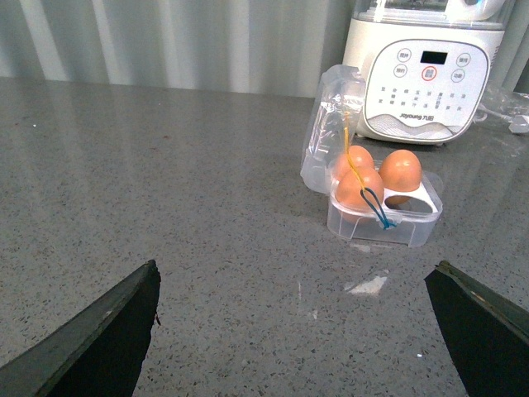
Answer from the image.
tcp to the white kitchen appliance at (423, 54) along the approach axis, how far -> 38.8cm
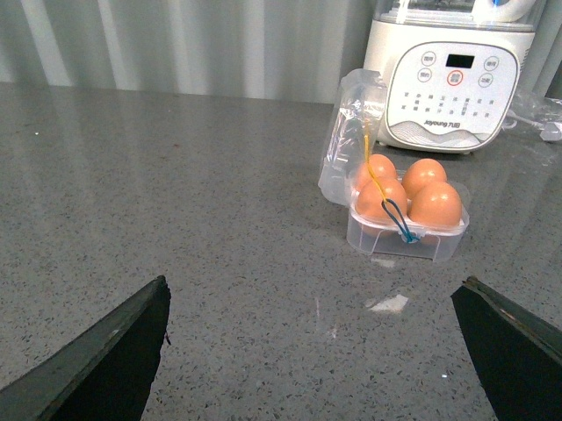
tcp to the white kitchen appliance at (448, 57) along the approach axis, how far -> 38.8cm
